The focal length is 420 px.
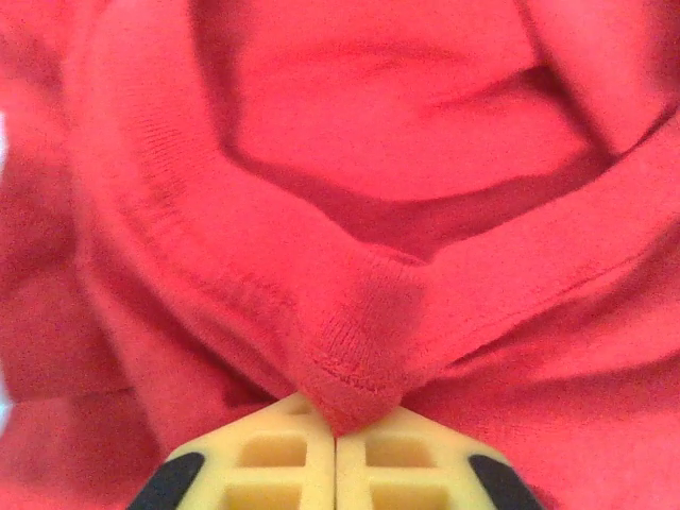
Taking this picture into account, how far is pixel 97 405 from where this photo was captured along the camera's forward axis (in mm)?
114

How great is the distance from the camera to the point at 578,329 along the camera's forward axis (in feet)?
0.320

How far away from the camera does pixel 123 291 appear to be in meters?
0.097

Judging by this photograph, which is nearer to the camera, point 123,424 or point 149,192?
point 149,192

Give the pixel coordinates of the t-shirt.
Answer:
[366, 340]

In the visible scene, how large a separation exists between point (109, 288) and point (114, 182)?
0.083ft

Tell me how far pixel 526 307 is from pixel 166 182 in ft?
0.269

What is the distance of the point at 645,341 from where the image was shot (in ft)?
0.316

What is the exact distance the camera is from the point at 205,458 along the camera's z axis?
6.4 centimetres

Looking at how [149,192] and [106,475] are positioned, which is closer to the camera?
[149,192]

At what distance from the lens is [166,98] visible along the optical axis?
0.094 meters

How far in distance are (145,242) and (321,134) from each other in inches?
1.97

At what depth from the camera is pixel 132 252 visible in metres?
0.091

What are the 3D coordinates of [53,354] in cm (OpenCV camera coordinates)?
(-7.2, 2.5, 10.7)

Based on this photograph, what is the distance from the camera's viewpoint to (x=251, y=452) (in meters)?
0.070

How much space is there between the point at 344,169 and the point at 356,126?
1.2 cm

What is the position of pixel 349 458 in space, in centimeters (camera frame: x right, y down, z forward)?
(0.2, 3.1, 6.4)
